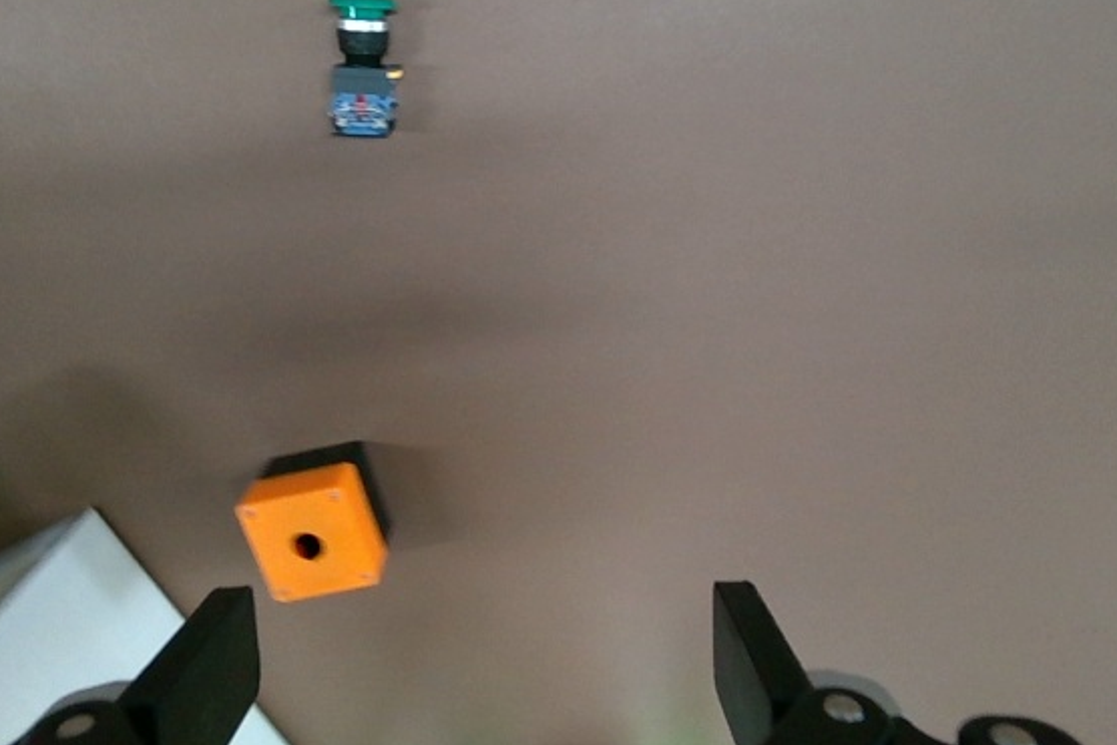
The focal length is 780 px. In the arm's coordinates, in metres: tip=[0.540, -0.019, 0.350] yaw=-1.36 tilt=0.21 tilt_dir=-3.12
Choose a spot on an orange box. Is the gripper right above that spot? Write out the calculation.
Orange box: at (312, 517)
Going straight down, the gripper lands at: (536, 229)
Offset right in the image ≈ -0.146 m
Offset up in the image ≈ -0.175 m
Image right, in the arm's axes = (cos(yaw), sin(yaw)) = (cos(-1.36), sin(-1.36)) = (0.209, -0.978)
Image up, in the arm's axes = (-sin(yaw), cos(yaw)) = (0.978, 0.209)
Move = offset right · image right + offset up · image up = -0.146 · (0.209, -0.978) + (-0.175) · (0.978, 0.209) = (-0.202, 0.106) m
Goal = tip + move = (0.540, -0.019) + (-0.202, 0.106) = (0.338, 0.087) m
Distance to move = √((-0.202)² + 0.106²) = 0.228 m
Lined up (within 0.02 m)? 0.228 ≥ 0.02, so no
